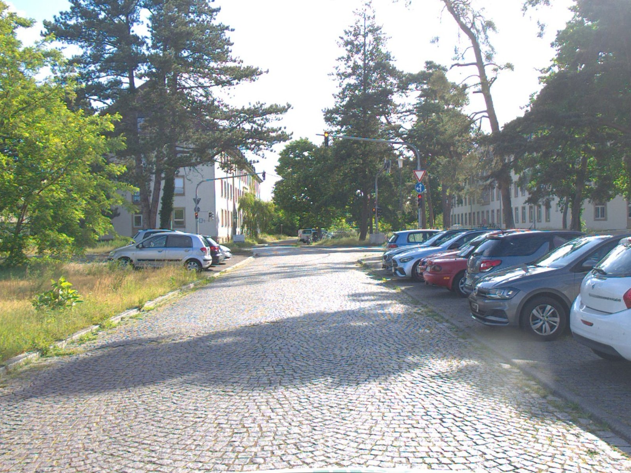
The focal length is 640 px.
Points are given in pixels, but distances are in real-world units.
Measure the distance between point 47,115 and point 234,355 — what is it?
16.7m

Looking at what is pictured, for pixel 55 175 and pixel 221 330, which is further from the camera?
pixel 55 175

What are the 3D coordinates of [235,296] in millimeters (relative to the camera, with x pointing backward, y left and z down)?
(-15246, 1916, 1366)

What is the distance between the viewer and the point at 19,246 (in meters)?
21.6

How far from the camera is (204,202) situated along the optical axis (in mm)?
72416

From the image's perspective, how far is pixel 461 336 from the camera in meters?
9.53

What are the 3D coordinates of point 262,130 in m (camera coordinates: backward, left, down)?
(-43.37, 3.59, -6.89)

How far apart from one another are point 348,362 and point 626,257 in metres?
3.31

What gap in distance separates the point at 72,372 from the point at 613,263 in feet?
20.2

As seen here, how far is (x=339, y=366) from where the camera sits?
7256mm

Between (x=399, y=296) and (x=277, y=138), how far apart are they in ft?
95.7

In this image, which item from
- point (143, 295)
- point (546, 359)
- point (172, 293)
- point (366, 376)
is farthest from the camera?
point (172, 293)

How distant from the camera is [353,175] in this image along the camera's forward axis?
6890 cm

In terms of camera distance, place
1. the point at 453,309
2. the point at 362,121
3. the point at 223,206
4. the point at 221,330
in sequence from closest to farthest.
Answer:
the point at 221,330 → the point at 453,309 → the point at 362,121 → the point at 223,206

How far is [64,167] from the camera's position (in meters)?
21.7

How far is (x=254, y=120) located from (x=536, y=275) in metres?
39.5

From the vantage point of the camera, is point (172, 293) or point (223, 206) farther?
point (223, 206)

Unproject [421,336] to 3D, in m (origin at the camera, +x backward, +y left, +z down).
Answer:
(-9.14, -1.53, 1.38)

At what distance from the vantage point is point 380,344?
27.9ft

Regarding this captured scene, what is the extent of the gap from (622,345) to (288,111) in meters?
40.7

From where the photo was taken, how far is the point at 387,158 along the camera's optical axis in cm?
6155

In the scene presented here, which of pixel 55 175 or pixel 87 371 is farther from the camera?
pixel 55 175

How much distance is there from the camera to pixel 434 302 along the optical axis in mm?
13605
